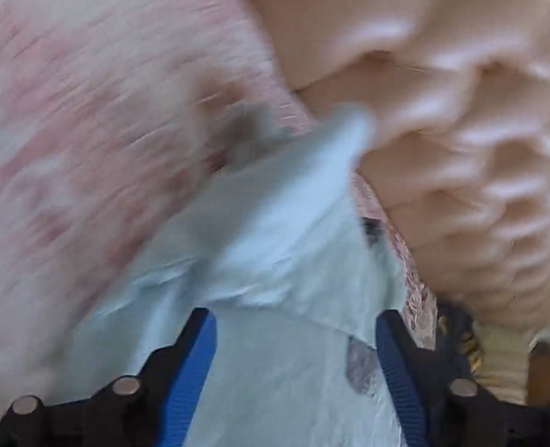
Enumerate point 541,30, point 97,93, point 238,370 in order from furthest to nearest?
1. point 541,30
2. point 238,370
3. point 97,93

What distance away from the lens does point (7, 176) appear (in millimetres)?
105

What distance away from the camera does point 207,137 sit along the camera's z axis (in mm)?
216

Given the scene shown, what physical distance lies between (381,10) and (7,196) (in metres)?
0.40

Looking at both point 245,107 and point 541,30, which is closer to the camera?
point 245,107

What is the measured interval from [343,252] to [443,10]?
0.30 m

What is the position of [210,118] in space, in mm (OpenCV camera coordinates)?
(-41, -66, 221)

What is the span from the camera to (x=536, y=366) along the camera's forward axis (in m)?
1.04

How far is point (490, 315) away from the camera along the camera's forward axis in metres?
0.78

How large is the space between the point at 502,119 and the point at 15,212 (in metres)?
0.52

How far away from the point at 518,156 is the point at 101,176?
53.4 cm

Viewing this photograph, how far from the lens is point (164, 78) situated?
0.19m

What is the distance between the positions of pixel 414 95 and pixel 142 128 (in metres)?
0.36

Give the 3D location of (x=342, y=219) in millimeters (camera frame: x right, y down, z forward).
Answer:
(58, -4, 314)

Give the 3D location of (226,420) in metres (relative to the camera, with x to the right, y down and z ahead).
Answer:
(-0.026, 0.102, 0.171)

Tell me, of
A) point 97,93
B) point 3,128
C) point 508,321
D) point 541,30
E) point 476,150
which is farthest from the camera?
point 508,321

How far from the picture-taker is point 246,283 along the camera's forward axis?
8.22 inches

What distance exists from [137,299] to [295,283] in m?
0.13

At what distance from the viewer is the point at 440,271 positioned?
66.0cm

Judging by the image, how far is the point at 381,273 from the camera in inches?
15.40

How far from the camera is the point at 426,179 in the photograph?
502 mm

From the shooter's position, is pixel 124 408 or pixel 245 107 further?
pixel 245 107

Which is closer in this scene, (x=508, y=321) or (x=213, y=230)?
(x=213, y=230)
